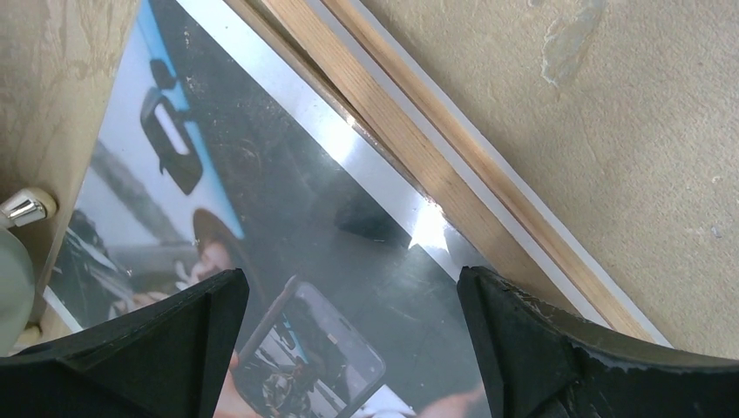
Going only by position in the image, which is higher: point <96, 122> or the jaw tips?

Point <96, 122>.

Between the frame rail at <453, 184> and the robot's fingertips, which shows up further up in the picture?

The frame rail at <453, 184>.

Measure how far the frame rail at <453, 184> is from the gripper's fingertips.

52 mm.

